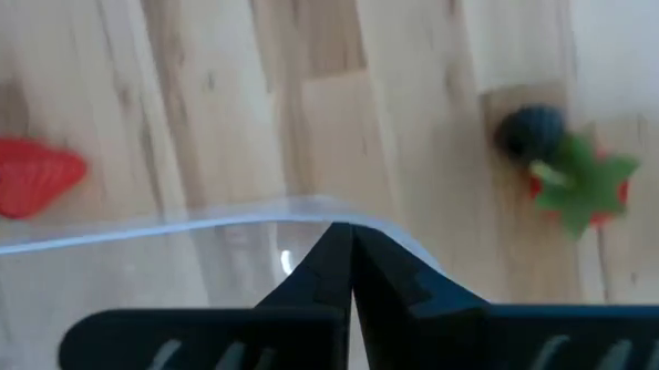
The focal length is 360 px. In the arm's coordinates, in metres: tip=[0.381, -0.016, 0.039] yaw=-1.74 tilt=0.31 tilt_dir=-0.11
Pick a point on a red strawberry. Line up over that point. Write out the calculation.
Red strawberry: at (39, 170)
Spot straight below the gripper: (347, 209)
Gap right in the picture ≈ -0.126 m
Gap up in the picture ≈ 0.017 m
Picture right, in the arm's axes = (cos(yaw), sin(yaw)) = (cos(-1.74), sin(-1.74)) = (-0.168, -0.986)
Picture up, in the arm's axes = (-sin(yaw), cos(yaw)) = (0.986, -0.168)
Move = gap right · picture right + gap up · picture up = -0.126 · (-0.168, -0.986) + 0.017 · (0.986, -0.168) = (0.038, 0.121) m
New position = tip + move = (0.381, -0.016) + (0.038, 0.121) = (0.419, 0.105) m
Distance to move = √(0.038² + 0.121²) = 0.127 m
Lined up to begin with (within 0.02 m)? 0.127 ≥ 0.02, so no
